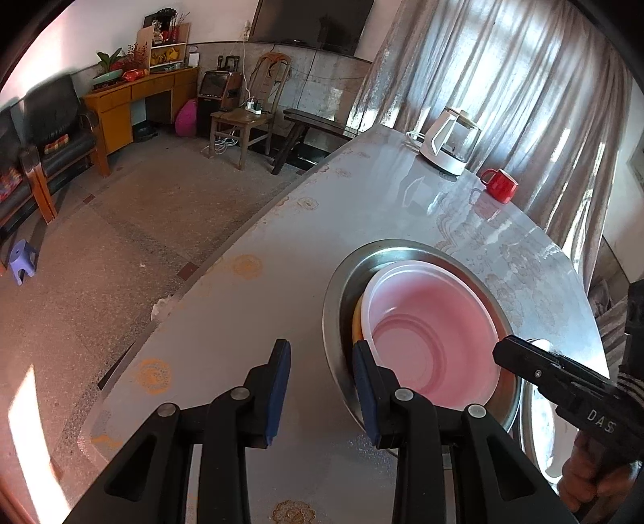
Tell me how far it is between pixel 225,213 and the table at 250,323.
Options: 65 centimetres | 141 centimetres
141 centimetres
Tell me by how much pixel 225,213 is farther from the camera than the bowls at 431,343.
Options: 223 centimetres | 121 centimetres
121 centimetres
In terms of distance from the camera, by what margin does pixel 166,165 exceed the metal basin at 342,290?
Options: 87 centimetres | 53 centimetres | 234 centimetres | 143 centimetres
143 centimetres
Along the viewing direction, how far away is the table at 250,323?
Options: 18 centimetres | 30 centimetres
18 centimetres
